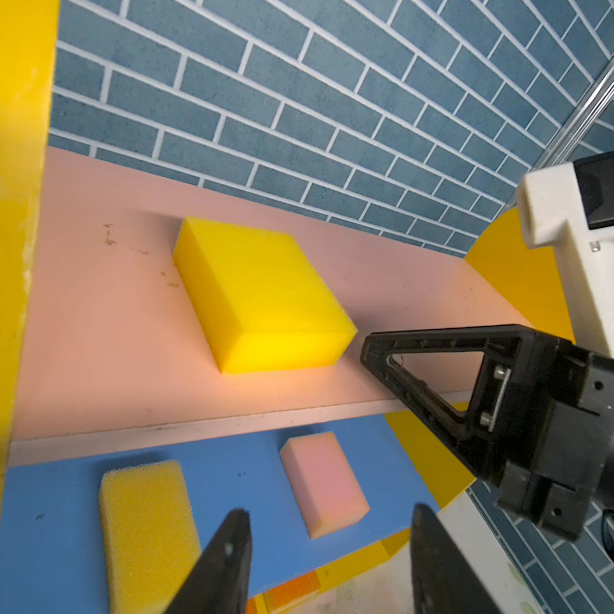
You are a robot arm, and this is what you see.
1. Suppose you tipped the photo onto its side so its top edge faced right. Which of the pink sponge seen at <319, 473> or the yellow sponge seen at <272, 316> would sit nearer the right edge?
The yellow sponge
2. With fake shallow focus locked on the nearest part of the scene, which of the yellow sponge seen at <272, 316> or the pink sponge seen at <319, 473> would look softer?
The pink sponge
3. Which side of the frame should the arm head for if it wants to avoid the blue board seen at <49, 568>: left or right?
Right
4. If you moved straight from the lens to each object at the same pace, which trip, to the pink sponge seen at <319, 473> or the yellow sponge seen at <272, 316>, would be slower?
The pink sponge
